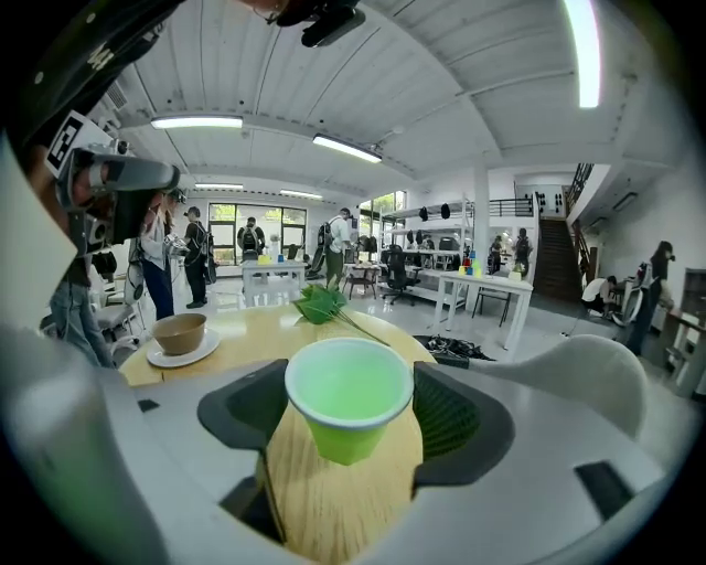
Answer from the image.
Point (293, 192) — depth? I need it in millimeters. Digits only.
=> 4098
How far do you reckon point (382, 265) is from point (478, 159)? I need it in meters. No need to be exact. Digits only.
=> 2.94
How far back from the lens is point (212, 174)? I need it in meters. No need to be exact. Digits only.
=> 2.69
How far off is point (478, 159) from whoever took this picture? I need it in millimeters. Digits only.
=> 2128
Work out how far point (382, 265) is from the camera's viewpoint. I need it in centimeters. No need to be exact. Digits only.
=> 389
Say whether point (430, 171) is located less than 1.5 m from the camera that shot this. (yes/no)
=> No
